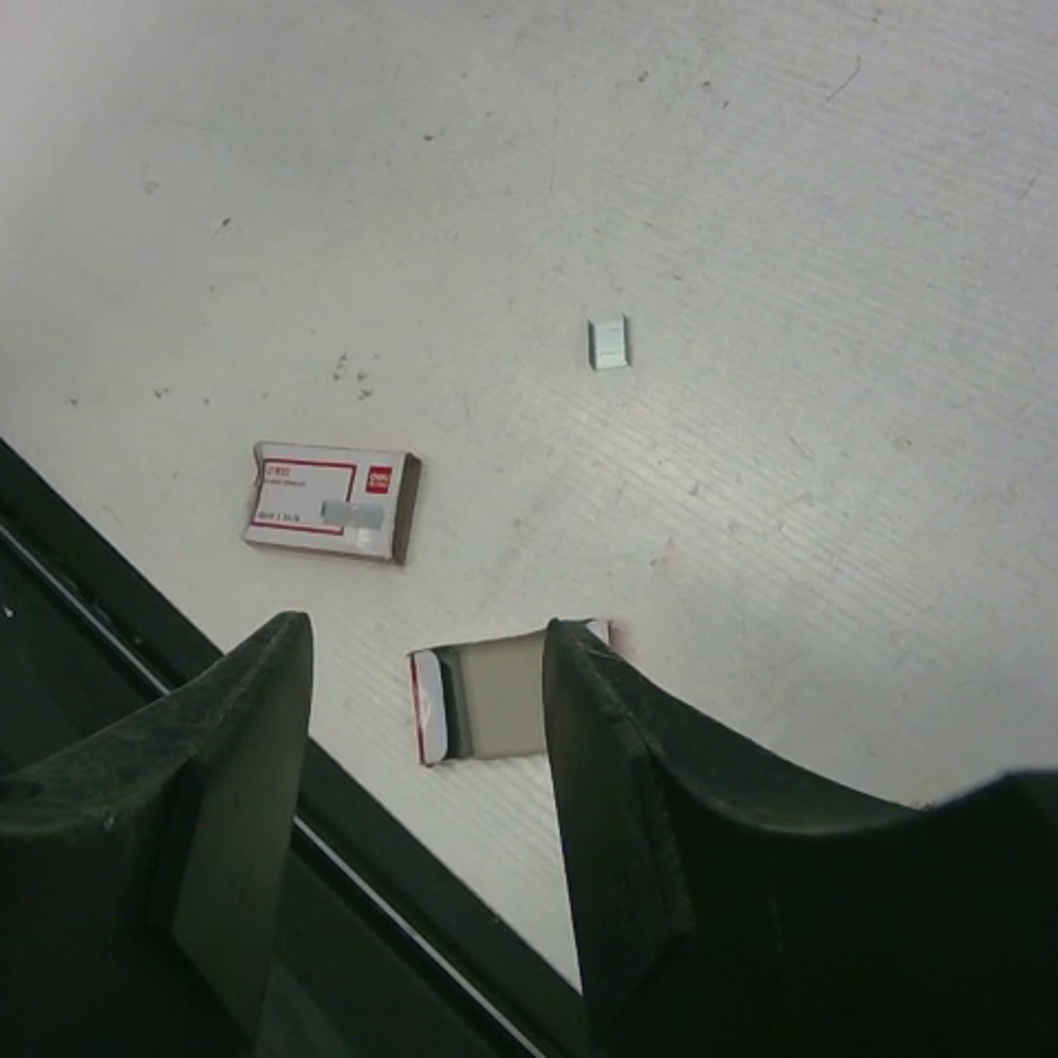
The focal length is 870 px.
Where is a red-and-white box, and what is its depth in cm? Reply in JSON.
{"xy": [342, 501], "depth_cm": 31.5}
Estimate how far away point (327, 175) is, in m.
0.363
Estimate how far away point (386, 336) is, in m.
0.336
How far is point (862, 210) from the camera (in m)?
0.274
